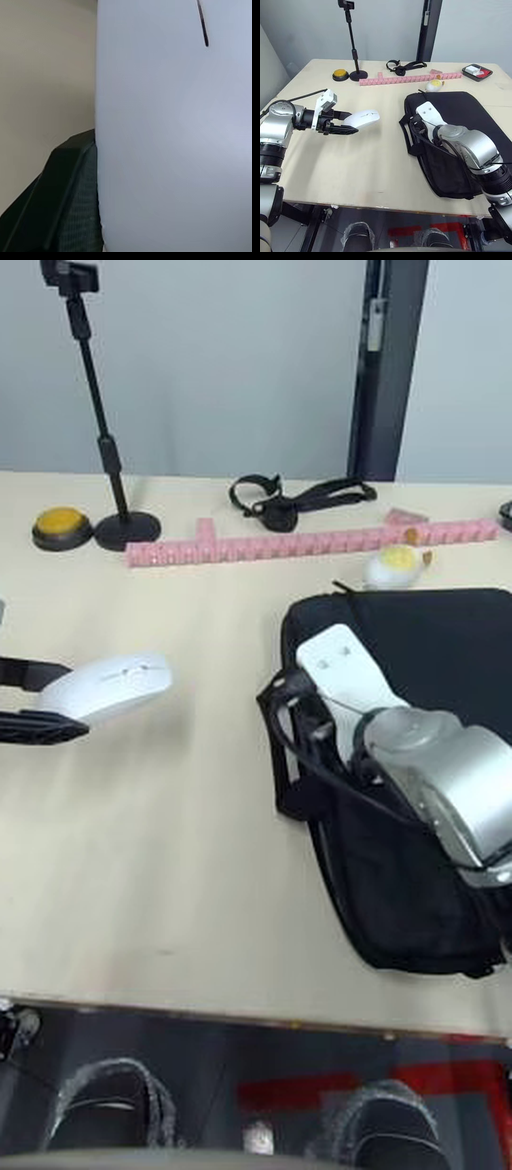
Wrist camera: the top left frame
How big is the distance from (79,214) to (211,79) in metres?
0.039

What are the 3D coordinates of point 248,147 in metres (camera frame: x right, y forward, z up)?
(0.025, 0.073, -0.005)

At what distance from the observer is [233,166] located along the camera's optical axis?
73 millimetres

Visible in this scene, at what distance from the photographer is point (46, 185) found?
0.068m

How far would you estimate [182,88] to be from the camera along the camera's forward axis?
7.8cm

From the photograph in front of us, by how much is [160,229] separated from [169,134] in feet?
0.062

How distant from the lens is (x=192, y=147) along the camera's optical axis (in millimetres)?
74

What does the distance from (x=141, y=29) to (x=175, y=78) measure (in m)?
0.017

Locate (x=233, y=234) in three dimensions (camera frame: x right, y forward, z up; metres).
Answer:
(0.022, 0.072, -0.022)

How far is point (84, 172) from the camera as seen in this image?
7.2 centimetres

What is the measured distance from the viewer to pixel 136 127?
7.7 cm

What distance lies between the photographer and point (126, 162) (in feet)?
0.247

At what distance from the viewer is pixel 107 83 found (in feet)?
0.267

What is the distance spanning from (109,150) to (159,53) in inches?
0.98

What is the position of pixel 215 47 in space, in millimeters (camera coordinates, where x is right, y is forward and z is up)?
(21, 83, 18)

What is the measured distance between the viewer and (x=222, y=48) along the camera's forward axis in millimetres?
83
